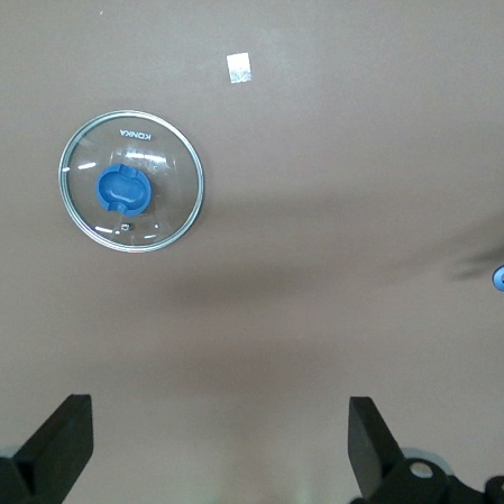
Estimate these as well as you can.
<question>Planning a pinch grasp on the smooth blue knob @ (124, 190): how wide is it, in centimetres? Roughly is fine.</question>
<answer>Looks like 6 centimetres.</answer>
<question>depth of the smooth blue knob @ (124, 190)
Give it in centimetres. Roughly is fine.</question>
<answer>About 49 centimetres from the camera.</answer>
